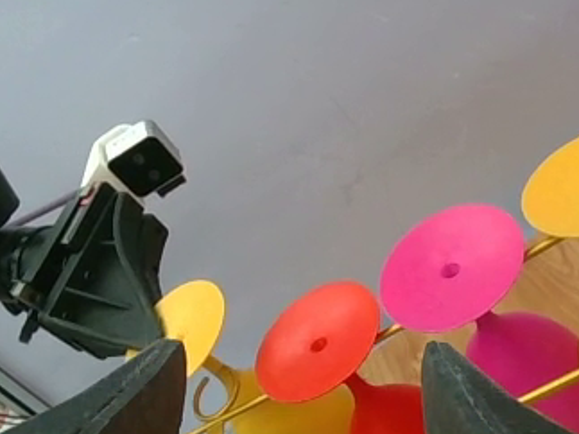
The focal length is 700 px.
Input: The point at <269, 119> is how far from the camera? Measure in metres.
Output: Looking through the camera, the point at <269, 119> is about 0.836 m away.
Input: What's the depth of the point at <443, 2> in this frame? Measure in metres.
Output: The point at <443, 2> is at a depth of 0.805 m.
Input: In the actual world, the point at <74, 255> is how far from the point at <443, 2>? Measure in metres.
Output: distance from the point at <74, 255> to the point at <443, 2> is roughly 0.544 m
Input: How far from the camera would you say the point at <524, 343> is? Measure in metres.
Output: The camera sees the point at <524, 343> at a depth of 0.375 m.
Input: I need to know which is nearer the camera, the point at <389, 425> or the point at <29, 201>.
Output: Comparing how far the point at <389, 425> and the point at <29, 201> are from the camera, the nearer is the point at <389, 425>.
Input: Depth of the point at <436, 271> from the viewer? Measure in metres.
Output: The camera sees the point at <436, 271> at a depth of 0.336 m.
